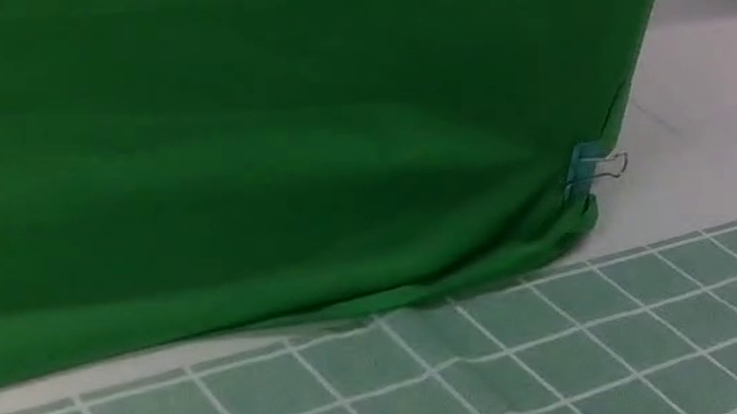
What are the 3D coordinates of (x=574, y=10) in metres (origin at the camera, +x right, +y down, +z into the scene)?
(0.095, -0.091, 0.575)

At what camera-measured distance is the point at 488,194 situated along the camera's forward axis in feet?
1.996

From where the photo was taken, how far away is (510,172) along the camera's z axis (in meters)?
0.613

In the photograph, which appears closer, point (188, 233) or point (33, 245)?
point (33, 245)

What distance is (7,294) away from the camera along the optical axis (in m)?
0.457

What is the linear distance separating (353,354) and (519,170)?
144mm

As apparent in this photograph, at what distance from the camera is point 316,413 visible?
492mm

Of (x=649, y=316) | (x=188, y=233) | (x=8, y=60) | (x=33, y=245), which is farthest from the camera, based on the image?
(x=649, y=316)

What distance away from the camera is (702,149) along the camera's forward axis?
31.93 inches

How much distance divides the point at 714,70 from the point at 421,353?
50.2 centimetres

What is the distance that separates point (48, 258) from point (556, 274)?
274 millimetres

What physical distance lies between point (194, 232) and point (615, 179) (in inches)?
13.17

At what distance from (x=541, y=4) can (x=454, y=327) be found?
0.151 metres

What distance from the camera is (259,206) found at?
20.15 inches

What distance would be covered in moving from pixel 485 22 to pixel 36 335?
22.9cm

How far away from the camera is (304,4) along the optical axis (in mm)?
477

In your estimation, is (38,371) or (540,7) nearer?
(38,371)

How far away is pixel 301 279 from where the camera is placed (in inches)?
21.39

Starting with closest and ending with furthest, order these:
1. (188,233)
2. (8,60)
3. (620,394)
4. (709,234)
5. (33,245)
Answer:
(8,60), (33,245), (188,233), (620,394), (709,234)

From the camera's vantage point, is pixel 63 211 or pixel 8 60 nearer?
pixel 8 60

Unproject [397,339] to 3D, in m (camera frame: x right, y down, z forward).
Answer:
(0.013, 0.060, 0.550)

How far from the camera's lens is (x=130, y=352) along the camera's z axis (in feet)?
1.643

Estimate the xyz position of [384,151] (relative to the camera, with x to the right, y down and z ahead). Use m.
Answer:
(0.007, -0.024, 0.544)
